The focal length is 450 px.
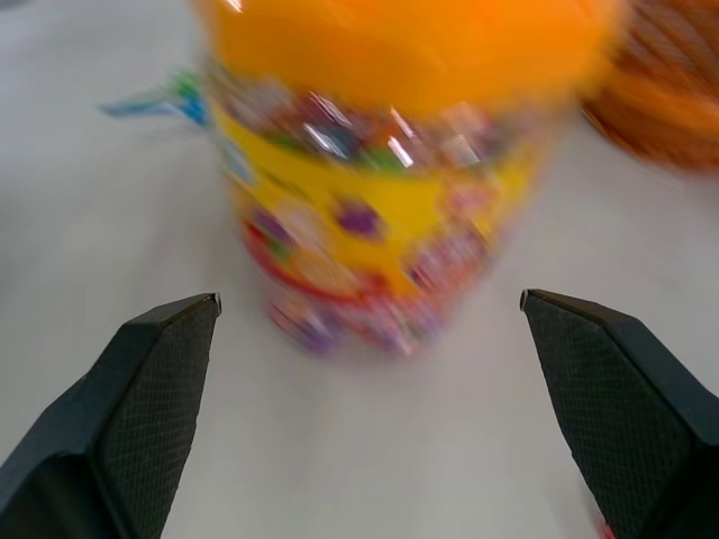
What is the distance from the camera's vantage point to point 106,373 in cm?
6.5

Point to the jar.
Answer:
[382, 213]

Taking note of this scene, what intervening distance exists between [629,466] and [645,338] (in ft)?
0.066

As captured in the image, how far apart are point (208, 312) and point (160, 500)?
3.8cm

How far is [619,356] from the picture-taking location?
69mm

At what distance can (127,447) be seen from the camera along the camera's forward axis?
0.061 meters

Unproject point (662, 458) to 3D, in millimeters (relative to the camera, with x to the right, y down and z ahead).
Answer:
(43, 26, 60)

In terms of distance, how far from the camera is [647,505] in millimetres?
63

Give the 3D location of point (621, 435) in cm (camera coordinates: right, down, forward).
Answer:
(4.2, 2.6, 6.8)

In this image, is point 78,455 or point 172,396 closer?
point 78,455

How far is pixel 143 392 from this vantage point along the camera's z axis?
0.066 metres

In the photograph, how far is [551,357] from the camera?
0.300 ft

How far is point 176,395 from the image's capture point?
0.077 meters

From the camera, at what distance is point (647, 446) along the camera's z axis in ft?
0.206

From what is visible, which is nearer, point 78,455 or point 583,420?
point 78,455

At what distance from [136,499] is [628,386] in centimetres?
7.5

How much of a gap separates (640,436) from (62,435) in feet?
0.262
